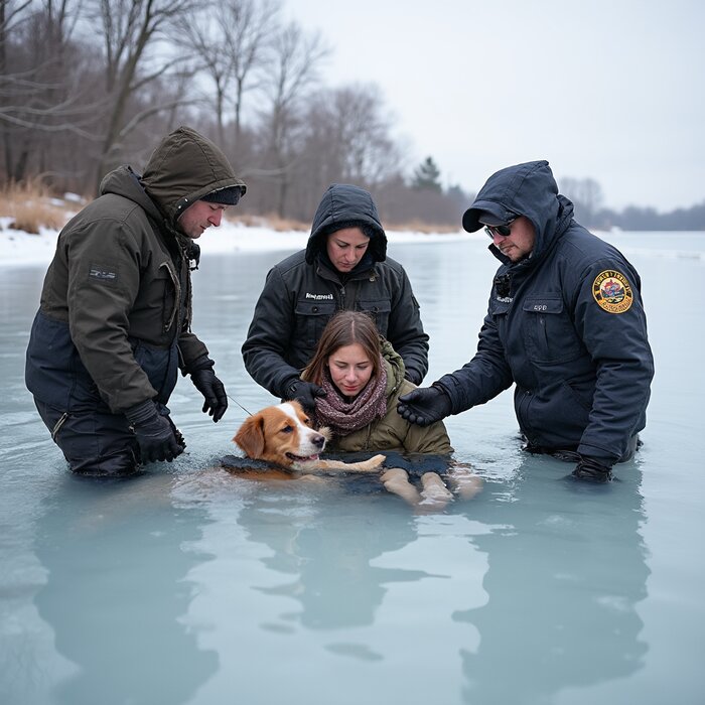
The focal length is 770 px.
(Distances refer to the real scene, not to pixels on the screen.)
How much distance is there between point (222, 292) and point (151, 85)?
92.8 feet

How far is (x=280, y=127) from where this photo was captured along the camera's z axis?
4488 centimetres

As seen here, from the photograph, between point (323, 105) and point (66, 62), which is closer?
point (66, 62)

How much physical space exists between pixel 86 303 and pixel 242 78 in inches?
1505

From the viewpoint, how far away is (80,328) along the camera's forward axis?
149 inches

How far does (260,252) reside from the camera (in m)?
27.8

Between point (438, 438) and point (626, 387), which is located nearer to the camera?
point (626, 387)

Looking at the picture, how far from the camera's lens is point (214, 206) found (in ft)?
13.9

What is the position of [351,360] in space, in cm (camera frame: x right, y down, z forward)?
(0, 5, 467)

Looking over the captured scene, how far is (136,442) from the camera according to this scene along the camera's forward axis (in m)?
4.45

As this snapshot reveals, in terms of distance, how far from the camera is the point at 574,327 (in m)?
4.46

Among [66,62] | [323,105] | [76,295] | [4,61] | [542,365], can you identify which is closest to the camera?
[76,295]

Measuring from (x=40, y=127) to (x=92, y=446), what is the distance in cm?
1910

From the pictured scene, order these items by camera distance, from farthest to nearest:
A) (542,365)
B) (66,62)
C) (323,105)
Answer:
(323,105)
(66,62)
(542,365)

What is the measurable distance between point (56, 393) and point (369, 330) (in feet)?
5.98

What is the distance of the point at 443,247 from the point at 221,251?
15.3 metres

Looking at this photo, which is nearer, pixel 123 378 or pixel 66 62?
pixel 123 378

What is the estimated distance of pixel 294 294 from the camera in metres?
5.17

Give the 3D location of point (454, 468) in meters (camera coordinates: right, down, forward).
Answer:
(0.60, 0.69, 4.57)

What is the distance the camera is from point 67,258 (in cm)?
393

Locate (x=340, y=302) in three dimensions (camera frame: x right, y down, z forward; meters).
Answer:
(-0.08, -0.34, 5.20)

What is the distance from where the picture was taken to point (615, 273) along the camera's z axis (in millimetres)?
4215

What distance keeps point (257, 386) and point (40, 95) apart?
2608cm
